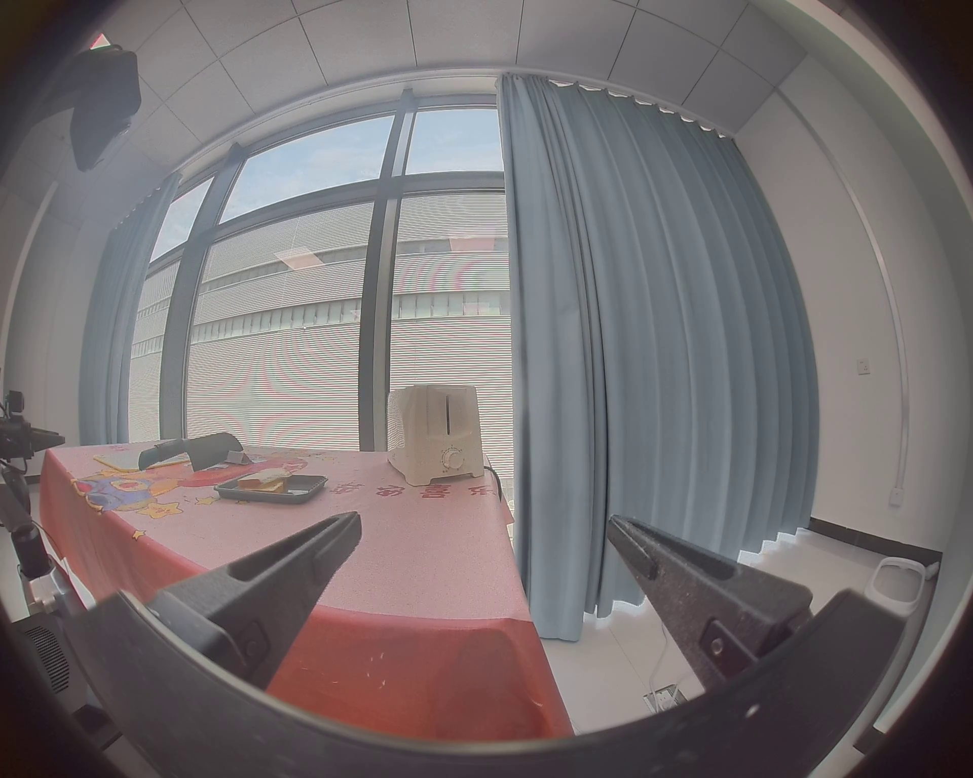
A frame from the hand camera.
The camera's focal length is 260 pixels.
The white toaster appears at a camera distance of 42 centimetres.
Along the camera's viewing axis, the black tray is 34 centimetres out.
